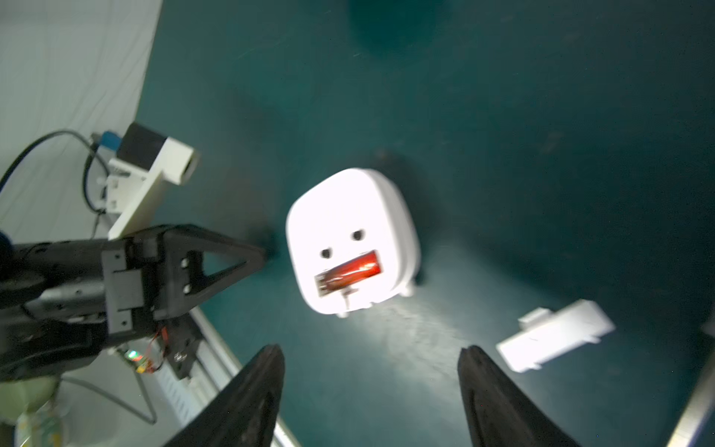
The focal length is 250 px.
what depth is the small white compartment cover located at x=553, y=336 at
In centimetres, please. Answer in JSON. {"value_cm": 15.1}
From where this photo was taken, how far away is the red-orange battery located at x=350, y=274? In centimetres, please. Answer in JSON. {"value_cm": 17.6}
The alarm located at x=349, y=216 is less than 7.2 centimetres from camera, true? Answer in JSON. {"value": false}
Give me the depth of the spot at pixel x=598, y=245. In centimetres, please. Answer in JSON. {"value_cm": 14.5}
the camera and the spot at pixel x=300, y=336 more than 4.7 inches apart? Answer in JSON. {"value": true}
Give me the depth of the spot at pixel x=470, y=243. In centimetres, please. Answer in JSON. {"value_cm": 17.6}
